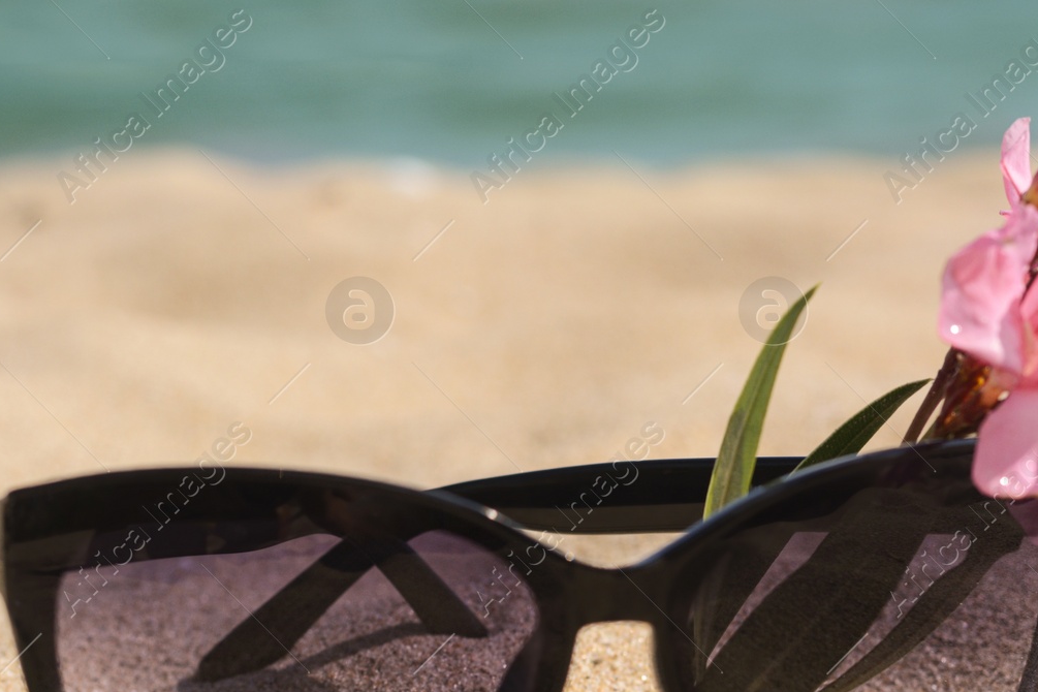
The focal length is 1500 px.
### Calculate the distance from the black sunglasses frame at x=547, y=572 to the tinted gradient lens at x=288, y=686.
4.5 centimeters

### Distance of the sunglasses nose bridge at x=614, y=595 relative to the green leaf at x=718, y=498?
3.2 centimeters

